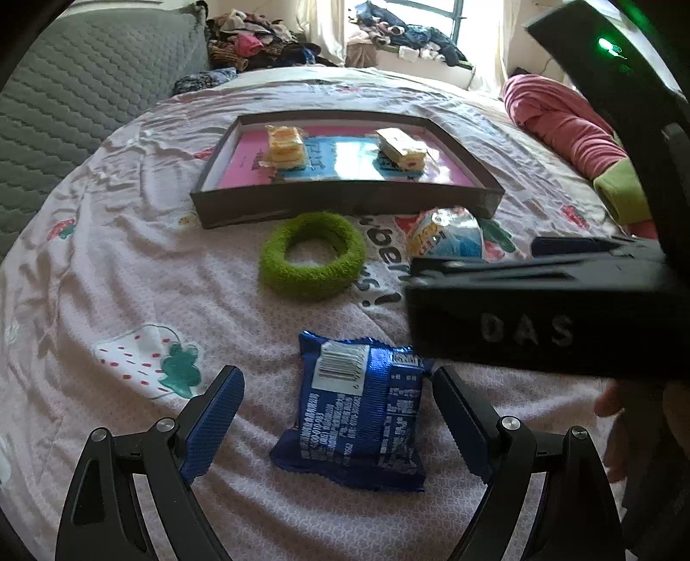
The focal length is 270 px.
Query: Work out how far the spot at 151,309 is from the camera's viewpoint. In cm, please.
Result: Around 14.4 cm.
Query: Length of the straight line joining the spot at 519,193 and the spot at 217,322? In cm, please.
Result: Just about 37.2 cm.
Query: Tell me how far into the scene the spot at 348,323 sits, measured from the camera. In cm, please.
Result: Roughly 15.0 cm.
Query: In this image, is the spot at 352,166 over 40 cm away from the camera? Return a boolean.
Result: false
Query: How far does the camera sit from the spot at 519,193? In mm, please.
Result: I'd estimate 279 mm.
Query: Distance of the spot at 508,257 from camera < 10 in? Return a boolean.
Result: true
